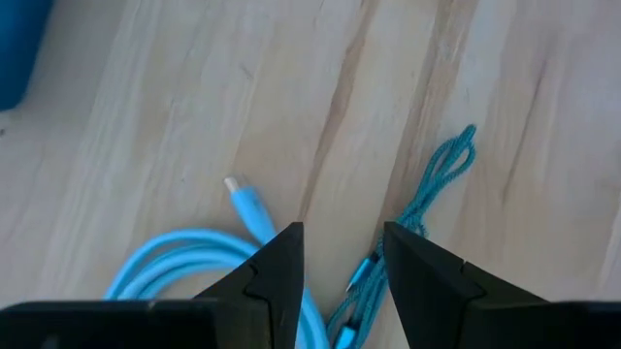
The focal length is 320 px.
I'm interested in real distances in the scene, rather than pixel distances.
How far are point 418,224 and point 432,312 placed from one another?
0.118 meters

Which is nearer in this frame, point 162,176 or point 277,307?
point 277,307

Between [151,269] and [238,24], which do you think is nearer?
[151,269]

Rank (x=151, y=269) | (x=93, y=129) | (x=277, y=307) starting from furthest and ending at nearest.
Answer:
1. (x=93, y=129)
2. (x=151, y=269)
3. (x=277, y=307)

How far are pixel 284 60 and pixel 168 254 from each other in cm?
13.2

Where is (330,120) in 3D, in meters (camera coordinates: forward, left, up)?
(0.192, -0.011, 0.035)

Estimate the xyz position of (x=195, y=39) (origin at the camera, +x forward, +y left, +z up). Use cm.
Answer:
(19.3, 7.3, 8.6)

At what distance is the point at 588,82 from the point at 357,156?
15.1 cm

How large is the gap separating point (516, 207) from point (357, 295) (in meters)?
0.111

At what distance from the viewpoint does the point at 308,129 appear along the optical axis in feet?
0.629

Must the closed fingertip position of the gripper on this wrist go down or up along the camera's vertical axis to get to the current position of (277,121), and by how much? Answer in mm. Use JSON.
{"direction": "up", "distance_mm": 53}

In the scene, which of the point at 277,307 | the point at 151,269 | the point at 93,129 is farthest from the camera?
the point at 93,129

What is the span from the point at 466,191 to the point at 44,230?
258 mm

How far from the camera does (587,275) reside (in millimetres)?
190

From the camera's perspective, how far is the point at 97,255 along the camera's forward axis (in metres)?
0.189

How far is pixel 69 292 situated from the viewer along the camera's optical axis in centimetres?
18.8

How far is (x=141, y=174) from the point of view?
19.1 cm

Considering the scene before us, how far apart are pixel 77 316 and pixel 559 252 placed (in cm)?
23.8

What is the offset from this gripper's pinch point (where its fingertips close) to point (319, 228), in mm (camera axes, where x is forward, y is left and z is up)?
(81, 6, -11)

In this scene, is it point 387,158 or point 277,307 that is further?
point 387,158

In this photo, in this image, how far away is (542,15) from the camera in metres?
0.194

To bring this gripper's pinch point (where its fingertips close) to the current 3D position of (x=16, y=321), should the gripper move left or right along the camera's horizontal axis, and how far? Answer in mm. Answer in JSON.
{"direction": "left", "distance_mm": 44}

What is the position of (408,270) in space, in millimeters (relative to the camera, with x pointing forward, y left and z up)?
(84, -25, -25)

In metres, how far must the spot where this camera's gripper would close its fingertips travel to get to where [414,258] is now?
0.034

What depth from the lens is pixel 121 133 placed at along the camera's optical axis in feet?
0.628

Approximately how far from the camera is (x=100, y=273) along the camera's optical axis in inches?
7.43

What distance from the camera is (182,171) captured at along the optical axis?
191 mm
